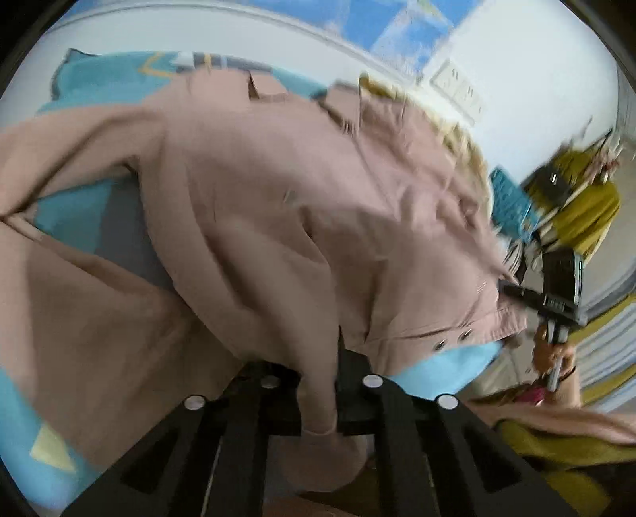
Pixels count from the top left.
Input: Estimate the distance from the camera to pixel (462,130). [centimeters] Digits only.
Output: 37.0
Input: How far away from the viewer does pixel (326,97) sit (centimeters)? Digits only.
Output: 33.3
Input: What's the extra depth of pixel (518,306) beyond pixel (253,390) (centimeters)? Digits only.
Output: 18.0
Input: Let me know the depth of pixel (361,396). [centimeters] Digits only.
Output: 7.1
Input: Does the gap between the lens and pixel (276,73) exceed 20 centimeters?
Output: yes
Input: Please report the distance between the lens and pixel (343,72). [centimeters] Digits only.
Output: 34.7
